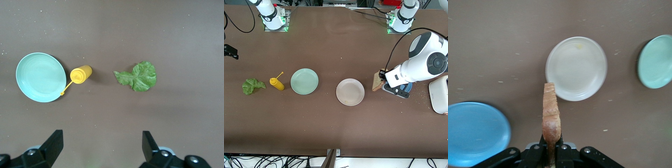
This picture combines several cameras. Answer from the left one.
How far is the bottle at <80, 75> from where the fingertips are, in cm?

26.1cm

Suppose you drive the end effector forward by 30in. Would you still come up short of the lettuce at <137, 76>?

nope

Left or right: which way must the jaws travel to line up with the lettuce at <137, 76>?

right

